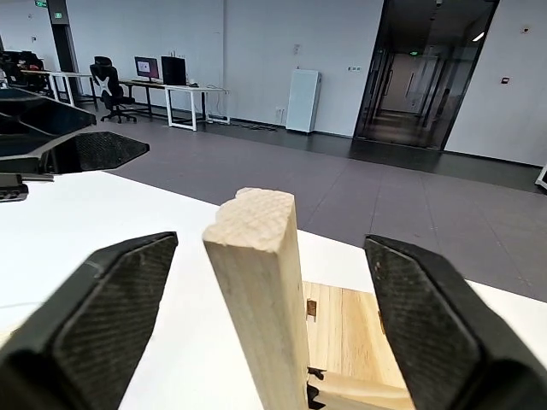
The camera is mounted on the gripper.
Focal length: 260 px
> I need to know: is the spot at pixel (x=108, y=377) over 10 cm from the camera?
No.
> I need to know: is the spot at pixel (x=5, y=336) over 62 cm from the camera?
No.
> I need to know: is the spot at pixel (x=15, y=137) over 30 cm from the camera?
No.
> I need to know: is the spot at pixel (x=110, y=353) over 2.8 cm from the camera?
Yes.
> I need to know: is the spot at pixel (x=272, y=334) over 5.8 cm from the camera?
Yes.
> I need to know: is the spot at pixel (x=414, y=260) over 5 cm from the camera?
Yes.
